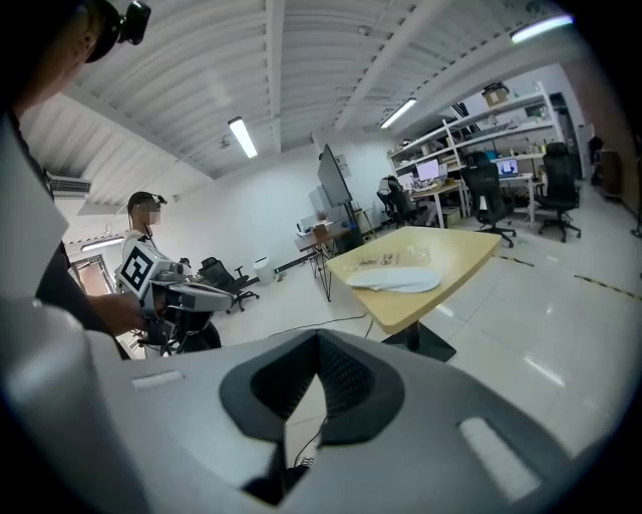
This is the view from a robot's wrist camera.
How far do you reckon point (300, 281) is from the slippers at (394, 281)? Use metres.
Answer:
roughly 2.40 m
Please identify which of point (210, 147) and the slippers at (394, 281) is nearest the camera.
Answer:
the slippers at (394, 281)
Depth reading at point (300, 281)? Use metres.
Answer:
roughly 2.71 m
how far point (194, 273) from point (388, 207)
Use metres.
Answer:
roughly 5.07 m
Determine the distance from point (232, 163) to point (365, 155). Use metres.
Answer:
roughly 3.30 m
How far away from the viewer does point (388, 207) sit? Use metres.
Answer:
roughly 3.44 m
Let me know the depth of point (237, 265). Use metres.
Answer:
roughly 3.36 m
